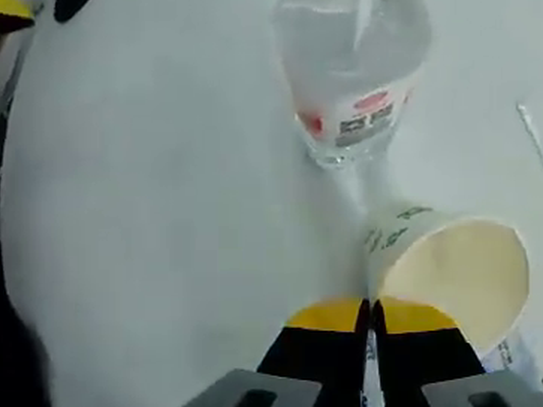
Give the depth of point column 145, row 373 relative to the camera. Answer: Around 22.3 cm
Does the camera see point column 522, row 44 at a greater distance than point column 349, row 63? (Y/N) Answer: Y
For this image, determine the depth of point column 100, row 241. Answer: Around 25.1 cm
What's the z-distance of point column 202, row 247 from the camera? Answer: Around 23.2 cm
